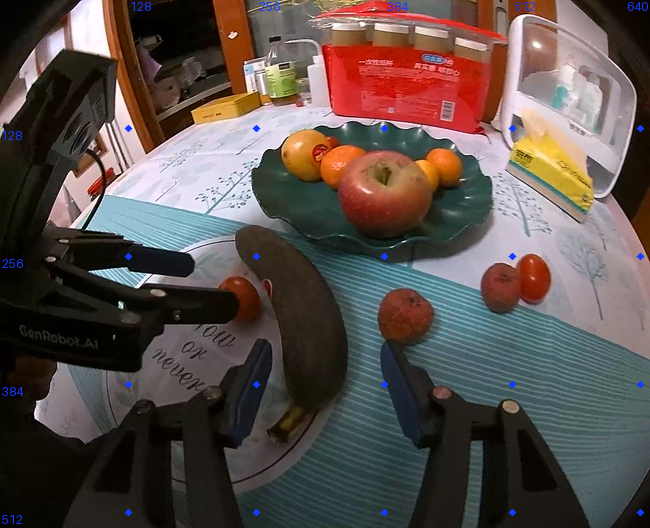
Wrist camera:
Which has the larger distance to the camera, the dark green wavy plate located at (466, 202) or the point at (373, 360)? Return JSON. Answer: {"answer": "dark green wavy plate located at (466, 202)"}
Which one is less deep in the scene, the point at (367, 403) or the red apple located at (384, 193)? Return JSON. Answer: {"answer": "point at (367, 403)"}
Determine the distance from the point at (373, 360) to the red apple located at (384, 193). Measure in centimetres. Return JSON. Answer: {"answer_cm": 9.9}
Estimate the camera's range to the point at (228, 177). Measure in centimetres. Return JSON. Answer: {"answer_cm": 28.1}
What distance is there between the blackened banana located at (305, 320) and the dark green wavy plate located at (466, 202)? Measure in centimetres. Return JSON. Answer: {"answer_cm": 18.1}
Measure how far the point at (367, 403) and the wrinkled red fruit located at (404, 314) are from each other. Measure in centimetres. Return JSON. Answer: {"answer_cm": 5.1}
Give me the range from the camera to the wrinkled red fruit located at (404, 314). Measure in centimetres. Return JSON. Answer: {"answer_cm": 12.2}
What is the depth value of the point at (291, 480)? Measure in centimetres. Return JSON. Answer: {"answer_cm": 9.7}
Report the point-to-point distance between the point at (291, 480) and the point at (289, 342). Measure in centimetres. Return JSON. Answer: {"answer_cm": 7.7}
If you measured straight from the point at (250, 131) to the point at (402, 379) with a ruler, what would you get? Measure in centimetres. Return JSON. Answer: {"answer_cm": 47.6}
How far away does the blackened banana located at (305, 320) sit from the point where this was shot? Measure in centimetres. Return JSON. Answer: {"answer_cm": 12.3}
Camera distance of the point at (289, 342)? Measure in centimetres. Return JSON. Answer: {"answer_cm": 12.0}
